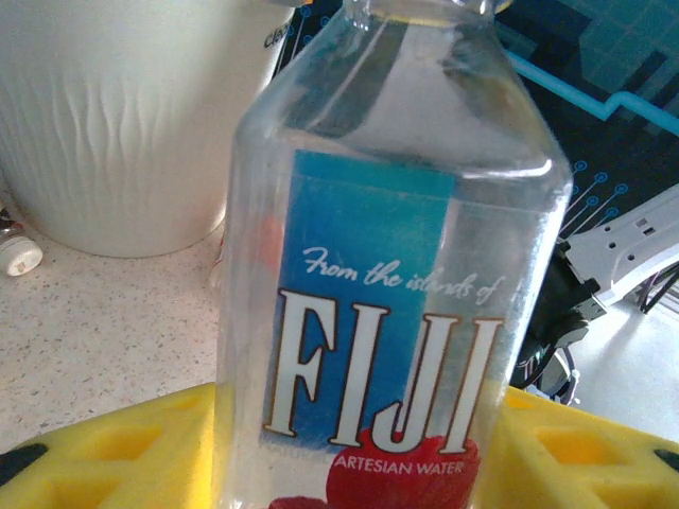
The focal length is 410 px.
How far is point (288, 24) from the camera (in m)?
0.267
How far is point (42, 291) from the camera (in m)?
0.357
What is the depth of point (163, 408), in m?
0.076
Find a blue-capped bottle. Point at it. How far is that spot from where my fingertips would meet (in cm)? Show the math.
Where the fingertips would meet: pixel (345, 405), depth ≈ 9.3 cm
Blue-capped bottle: pixel (399, 190), depth ≈ 5.5 cm
Forward = object depth - fingertip depth = 5.5 - 9.3 = -3.8 cm
Right of the fingertips ≈ 0.7 cm
Down from the fingertips ≈ -4.3 cm
Straight-line distance = √(forward² + right² + down²) = √((-3.8)² + 0.7² + (-4.3)²) = 5.8 cm
